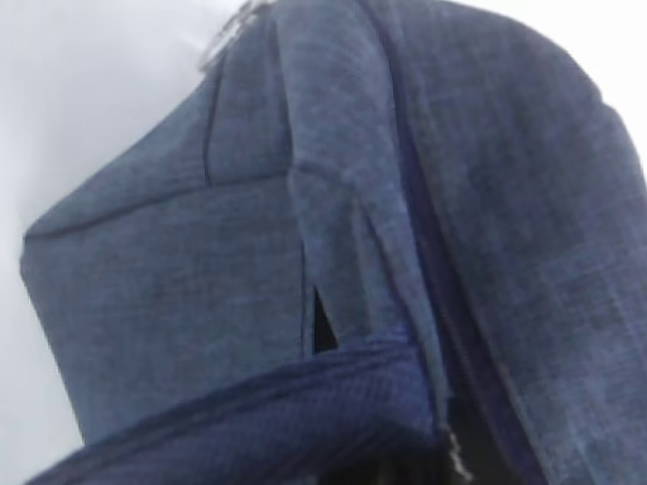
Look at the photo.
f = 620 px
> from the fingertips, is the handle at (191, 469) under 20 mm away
no
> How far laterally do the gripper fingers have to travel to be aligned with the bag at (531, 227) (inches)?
right: 0.9 in
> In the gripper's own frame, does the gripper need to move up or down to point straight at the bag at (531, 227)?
up
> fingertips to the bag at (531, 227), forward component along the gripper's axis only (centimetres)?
1.8 cm
